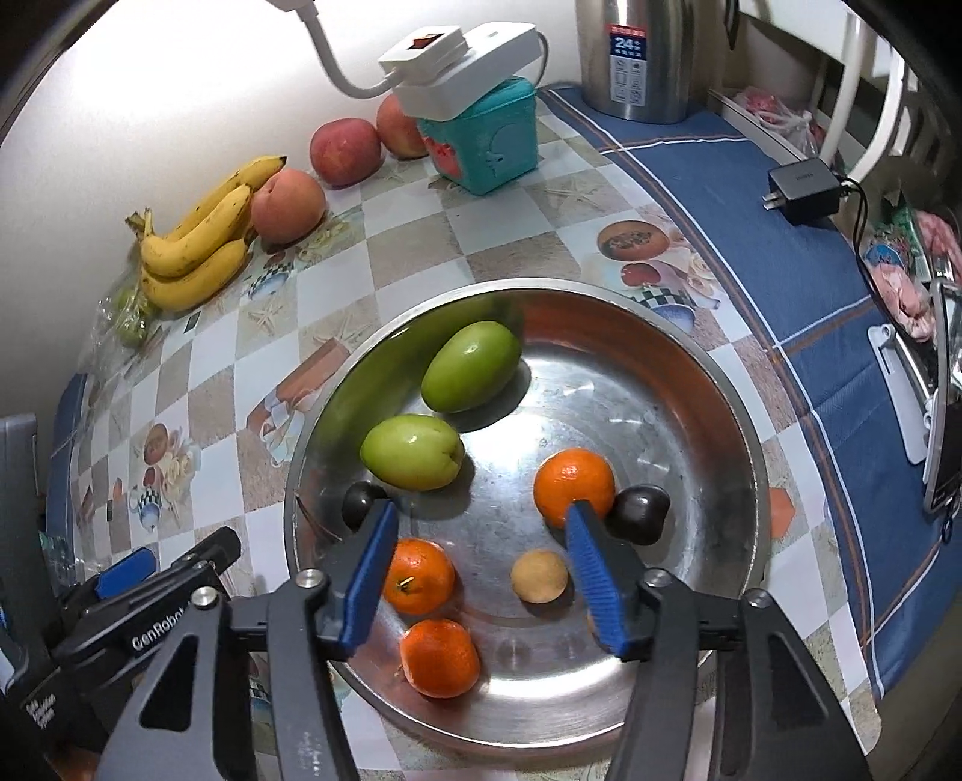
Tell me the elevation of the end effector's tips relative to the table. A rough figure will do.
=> 5cm.
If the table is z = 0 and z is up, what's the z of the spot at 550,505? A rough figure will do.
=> 3cm.
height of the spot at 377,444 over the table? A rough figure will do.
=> 3cm.
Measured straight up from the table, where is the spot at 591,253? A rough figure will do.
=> 0cm.
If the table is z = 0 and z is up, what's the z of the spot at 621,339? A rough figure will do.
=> 2cm.
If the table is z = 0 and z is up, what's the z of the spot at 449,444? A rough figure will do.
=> 3cm.
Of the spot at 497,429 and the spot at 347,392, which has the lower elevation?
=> The spot at 497,429.
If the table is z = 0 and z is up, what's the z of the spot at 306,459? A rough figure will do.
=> 3cm.
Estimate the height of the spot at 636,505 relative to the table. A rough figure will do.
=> 2cm.
